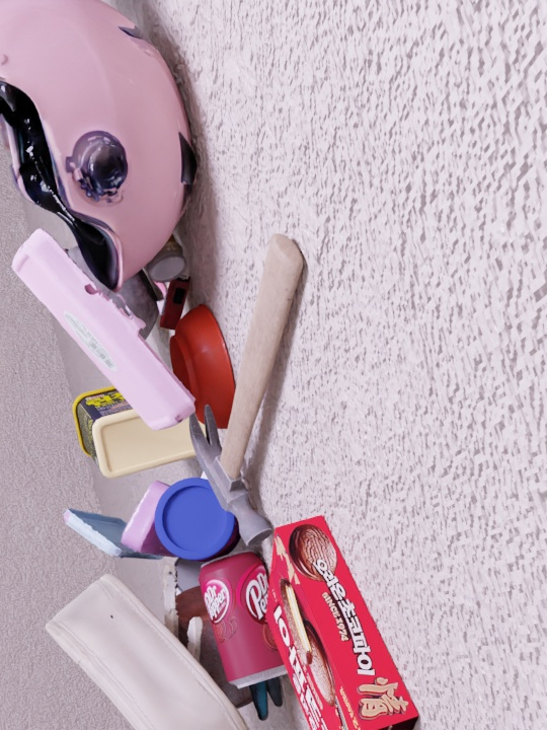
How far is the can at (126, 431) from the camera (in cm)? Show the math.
Opposite edges: (76, 432), (188, 432)
Real size: about 11.8 cm
Size in pixels = 188 - 76 = 112 px
Focal length: about 930 px
Distance from the camera = focal length * real size / size in pixels = 930 * 11.8 / 112 = 98.0 cm
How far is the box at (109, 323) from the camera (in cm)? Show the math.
Opposite edges: (27, 239), (184, 420)
Real size: about 21.3 cm
Size in pixels = sqrt((184 - 27)^2 + (420 - 239)^2) = 240 px
Distance from the camera = focal length * real size / size in pixels = 930 * 21.3 / 240 = 82.5 cm
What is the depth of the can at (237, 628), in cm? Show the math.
Opposite edges: (226, 556), (262, 681)
Real size: about 12.0 cm
Size in pixels = sqrt((262 - 226)^2 + (681 - 556)^2) = 130 px
Distance from the camera = focal length * real size / size in pixels = 930 * 12.0 / 130 = 85.8 cm
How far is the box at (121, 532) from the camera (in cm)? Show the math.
Opposite edges: (64, 512), (171, 554)
Real size: about 12.5 cm
Size in pixels = sqrt((171 - 64)^2 + (554 - 512)^2) = 115 px
Distance from the camera = focal length * real size / size in pixels = 930 * 12.5 / 115 = 101.1 cm
